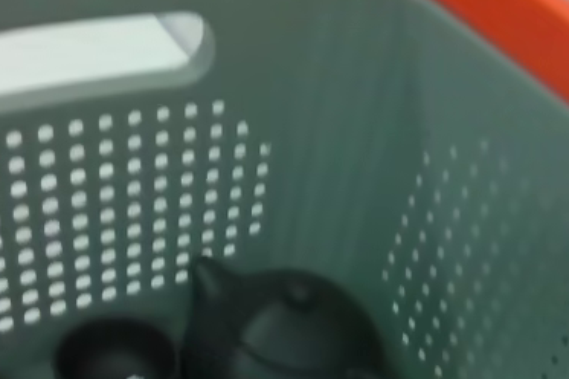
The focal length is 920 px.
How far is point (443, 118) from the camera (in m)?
0.324
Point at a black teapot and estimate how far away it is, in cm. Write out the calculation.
Location: (281, 355)
Opposite edges: (184, 343), (385, 371)
Size in pixels = √((385 − 184)² + (371 − 343)²) = 203 px
Real size ≈ 8.1 cm
Distance = focal length × real size ÷ size in pixels = 920 × 8.1 ÷ 203 = 36.7 cm
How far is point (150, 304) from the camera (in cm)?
38.1
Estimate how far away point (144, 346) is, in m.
0.374
